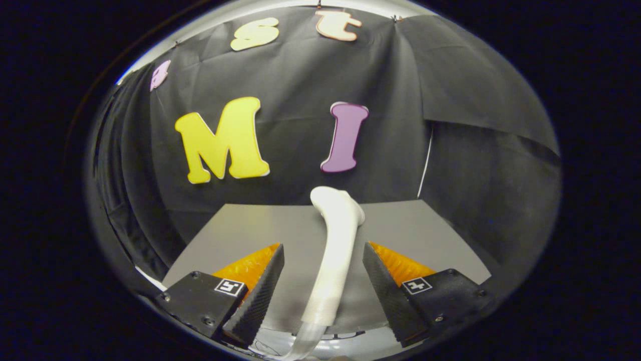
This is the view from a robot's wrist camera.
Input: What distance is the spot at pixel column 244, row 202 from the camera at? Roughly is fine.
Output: Approx. 53 centimeters.
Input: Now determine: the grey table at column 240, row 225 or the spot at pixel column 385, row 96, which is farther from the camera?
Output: The spot at pixel column 385, row 96.
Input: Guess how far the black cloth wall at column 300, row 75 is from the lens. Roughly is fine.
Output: Approx. 40 centimeters.
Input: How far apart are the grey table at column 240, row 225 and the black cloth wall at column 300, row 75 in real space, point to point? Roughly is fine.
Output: Approx. 51 centimeters.
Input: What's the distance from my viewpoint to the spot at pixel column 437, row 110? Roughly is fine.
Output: Approx. 39 centimeters.
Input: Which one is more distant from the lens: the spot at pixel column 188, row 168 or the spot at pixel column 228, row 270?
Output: The spot at pixel column 188, row 168.
